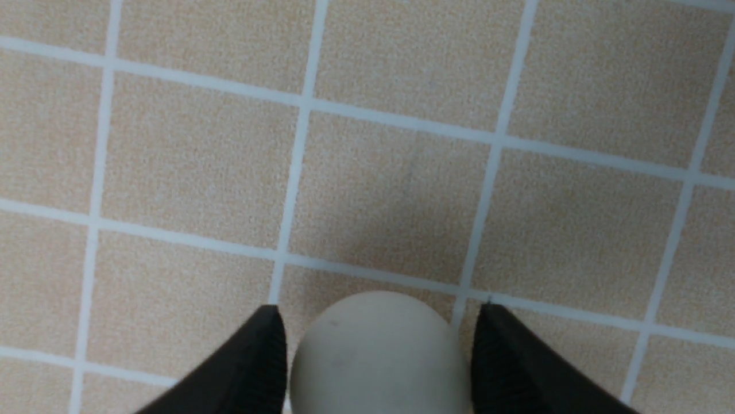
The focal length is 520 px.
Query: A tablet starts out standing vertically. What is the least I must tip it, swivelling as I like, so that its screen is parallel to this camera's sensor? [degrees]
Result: 81 degrees
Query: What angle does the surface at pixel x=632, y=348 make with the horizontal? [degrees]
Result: 0 degrees
